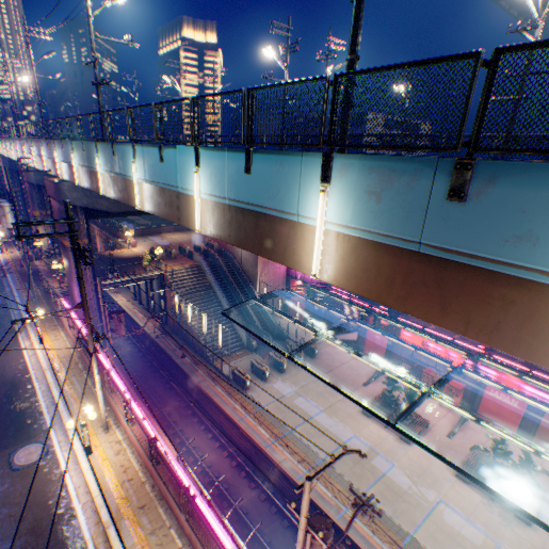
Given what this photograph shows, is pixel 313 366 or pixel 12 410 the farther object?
pixel 313 366

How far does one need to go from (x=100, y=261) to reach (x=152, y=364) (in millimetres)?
12963

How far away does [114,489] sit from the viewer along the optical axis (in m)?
12.1

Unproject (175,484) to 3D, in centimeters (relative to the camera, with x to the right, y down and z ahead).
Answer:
(-345, 731, 1138)

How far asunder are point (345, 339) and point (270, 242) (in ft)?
91.8

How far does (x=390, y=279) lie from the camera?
20.1ft

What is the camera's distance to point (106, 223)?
49.8 m

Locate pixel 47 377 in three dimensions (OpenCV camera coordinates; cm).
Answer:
(-1229, 561, 1793)

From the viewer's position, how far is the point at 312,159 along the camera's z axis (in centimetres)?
696

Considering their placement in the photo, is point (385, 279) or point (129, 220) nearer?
point (385, 279)

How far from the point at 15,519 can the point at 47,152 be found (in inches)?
1011

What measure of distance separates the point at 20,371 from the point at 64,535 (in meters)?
11.3

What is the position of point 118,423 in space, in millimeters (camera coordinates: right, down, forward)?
(-7132, 6845, 15111)

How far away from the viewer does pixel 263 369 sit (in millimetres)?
27849

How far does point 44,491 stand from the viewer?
39.6ft

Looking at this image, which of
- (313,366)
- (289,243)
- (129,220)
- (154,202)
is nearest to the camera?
(289,243)

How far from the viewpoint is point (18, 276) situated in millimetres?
31431

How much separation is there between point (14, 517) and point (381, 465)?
1883 centimetres

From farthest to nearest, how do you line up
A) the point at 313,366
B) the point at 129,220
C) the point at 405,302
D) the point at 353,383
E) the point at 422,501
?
1. the point at 129,220
2. the point at 313,366
3. the point at 353,383
4. the point at 422,501
5. the point at 405,302

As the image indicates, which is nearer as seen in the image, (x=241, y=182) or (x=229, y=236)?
(x=241, y=182)

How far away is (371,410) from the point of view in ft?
53.1

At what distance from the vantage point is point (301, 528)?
365 inches

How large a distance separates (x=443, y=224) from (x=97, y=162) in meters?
17.4
